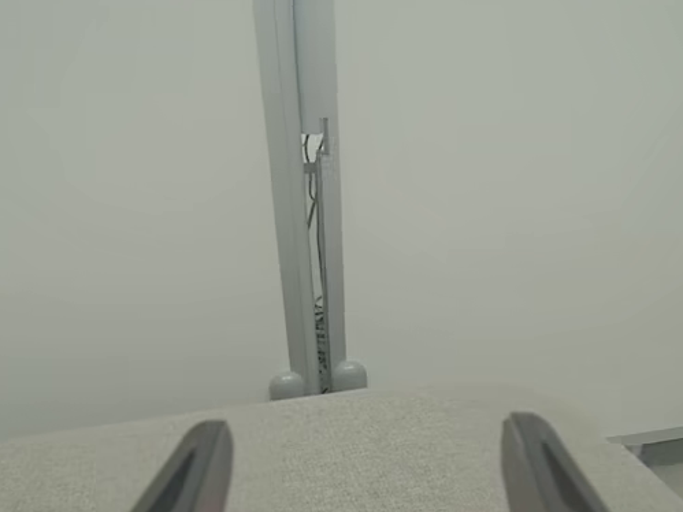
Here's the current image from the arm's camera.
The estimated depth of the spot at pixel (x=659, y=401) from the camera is 82.8 cm.
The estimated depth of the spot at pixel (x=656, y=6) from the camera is 65.7 cm.
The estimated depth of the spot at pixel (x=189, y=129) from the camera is 62.9 cm.
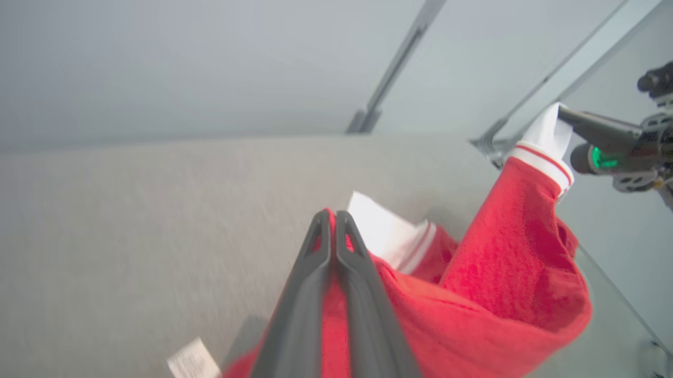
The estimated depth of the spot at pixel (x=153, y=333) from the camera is 22.4 cm.
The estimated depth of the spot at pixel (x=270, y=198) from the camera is 34.7 cm.
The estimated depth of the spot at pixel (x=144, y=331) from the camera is 22.3 cm.
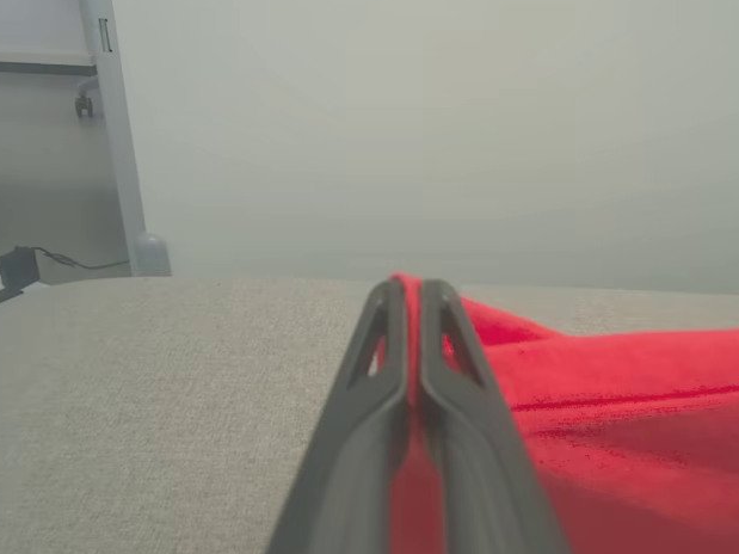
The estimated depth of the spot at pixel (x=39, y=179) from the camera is 150.6 cm.
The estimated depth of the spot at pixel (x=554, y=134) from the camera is 66.1 cm.
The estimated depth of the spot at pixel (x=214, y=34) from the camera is 63.4 cm.
